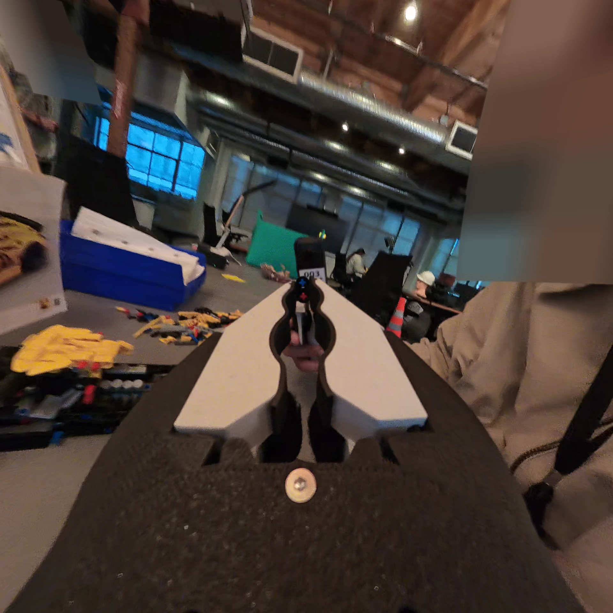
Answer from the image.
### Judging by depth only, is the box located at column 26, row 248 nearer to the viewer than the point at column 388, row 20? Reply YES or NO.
YES

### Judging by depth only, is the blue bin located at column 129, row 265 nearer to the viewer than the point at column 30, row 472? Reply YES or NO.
NO

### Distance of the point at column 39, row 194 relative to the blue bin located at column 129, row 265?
About 15.9 centimetres.

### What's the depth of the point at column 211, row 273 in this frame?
I'd estimate 97.6 centimetres.

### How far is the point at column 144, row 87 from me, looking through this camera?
I'd estimate 449.0 centimetres.

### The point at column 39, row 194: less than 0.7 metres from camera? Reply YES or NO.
YES

